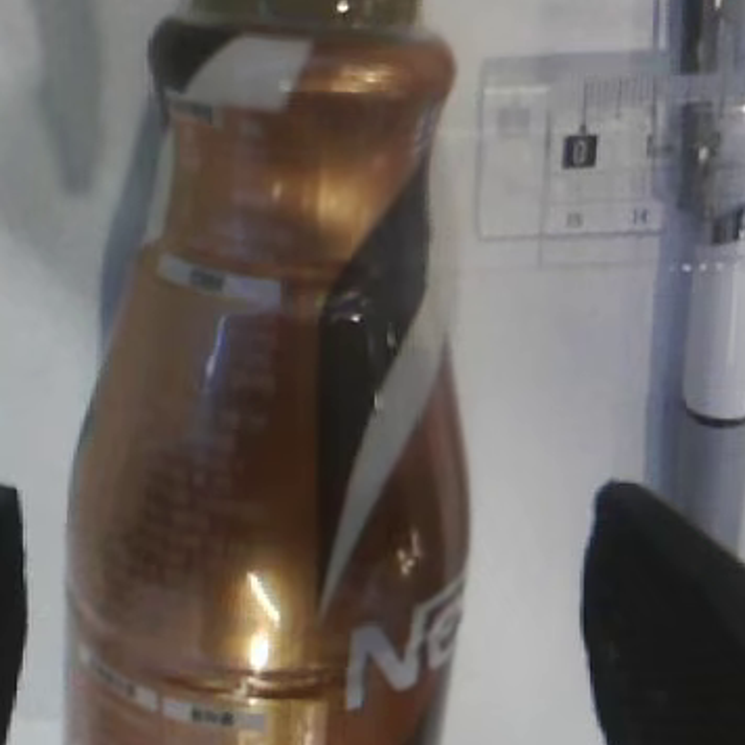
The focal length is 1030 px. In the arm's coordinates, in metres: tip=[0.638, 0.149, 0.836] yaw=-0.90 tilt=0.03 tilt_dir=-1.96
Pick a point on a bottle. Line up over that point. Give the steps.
Bottle: pixel (268, 551)
Going straight down, the gripper lands at: (305, 540)
Error right in the image ≈ -0.004 m
Error up in the image ≈ -0.002 m
Image right, in the arm's axes = (cos(yaw), sin(yaw)) = (cos(-0.90), sin(-0.90)) = (0.622, -0.783)
Image up, in the arm's axes = (-sin(yaw), cos(yaw)) = (0.783, 0.622)
Move = error right × image right + error up × image up = -0.004 × (0.622, -0.783) + (-0.002) × (0.783, 0.622) = (-0.004, 0.002) m
Goal = tip + move = (0.638, 0.149) + (-0.004, 0.002) = (0.634, 0.151) m
Distance to move = √((-0.004)² + 0.002²) = 0.004 m
Already lined up (within 0.02 m)? 0.004 < 0.02, so yes
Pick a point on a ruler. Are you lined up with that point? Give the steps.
Ruler: pixel (584, 149)
Going straight down, the gripper lands at: (305, 540)
Error right in the image ≈ 0.045 m
Error up in the image ≈ 0.034 m
Image right, in the arm's axes = (cos(yaw), sin(yaw)) = (cos(-0.90), sin(-0.90)) = (0.622, -0.783)
Image up, in the arm's axes = (-sin(yaw), cos(yaw)) = (0.783, 0.622)
Move = error right × image right + error up × image up = 0.045 × (0.622, -0.783) + 0.034 × (0.783, 0.622) = (0.055, -0.014) m
Goal = tip + move = (0.638, 0.149) + (0.055, -0.014) = (0.693, 0.135) m
Distance to move = √(0.055² + (-0.014)²) = 0.057 m
Lined up (within 0.02 m)? 0.057 ≥ 0.02, so no
